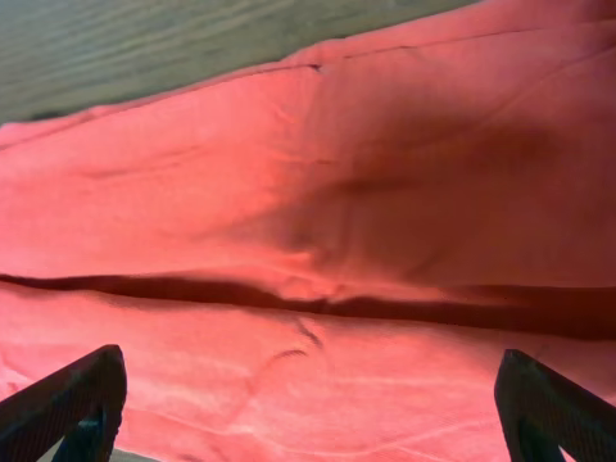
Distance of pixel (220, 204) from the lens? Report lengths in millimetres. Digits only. 178
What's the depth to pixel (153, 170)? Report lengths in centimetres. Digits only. 19.1
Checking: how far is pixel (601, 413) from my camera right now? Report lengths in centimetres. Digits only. 6.5
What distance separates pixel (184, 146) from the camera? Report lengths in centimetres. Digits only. 18.8
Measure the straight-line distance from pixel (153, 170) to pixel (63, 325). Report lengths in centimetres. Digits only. 8.5
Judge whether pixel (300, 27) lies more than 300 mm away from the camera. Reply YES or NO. NO
